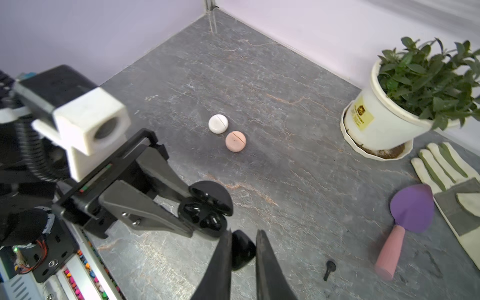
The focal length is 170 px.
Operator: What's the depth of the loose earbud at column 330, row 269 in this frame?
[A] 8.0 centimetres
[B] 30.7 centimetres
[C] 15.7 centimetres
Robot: [B]
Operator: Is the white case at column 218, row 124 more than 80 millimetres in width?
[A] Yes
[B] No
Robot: [B]
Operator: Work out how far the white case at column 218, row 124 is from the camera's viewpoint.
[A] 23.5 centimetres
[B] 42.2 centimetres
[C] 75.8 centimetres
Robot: [B]
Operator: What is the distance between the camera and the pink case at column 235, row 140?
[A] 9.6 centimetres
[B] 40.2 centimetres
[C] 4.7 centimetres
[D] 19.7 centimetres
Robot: [B]
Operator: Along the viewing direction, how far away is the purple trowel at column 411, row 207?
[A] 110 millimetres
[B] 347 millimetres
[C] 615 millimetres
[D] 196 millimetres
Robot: [B]
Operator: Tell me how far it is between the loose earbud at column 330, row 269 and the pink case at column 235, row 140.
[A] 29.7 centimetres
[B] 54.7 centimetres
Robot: [A]
